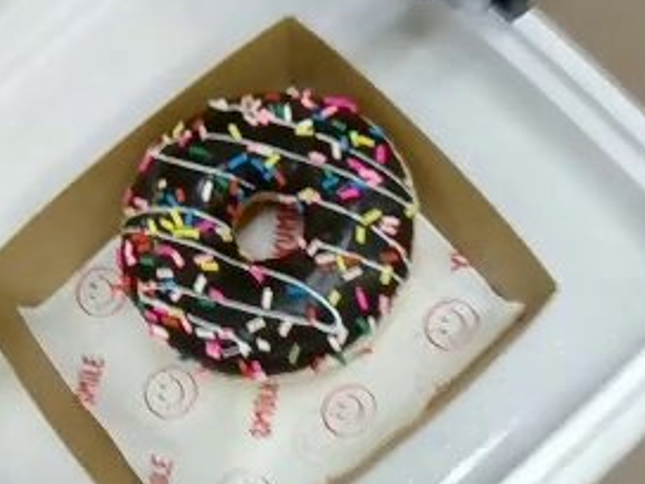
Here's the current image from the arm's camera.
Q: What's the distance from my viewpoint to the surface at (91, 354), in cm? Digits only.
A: 28.1
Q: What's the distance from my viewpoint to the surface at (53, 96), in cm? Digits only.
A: 32.0
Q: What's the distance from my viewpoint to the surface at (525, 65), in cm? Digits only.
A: 28.3
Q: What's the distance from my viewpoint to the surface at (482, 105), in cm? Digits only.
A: 29.3
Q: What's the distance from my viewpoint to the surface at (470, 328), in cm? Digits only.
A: 27.1
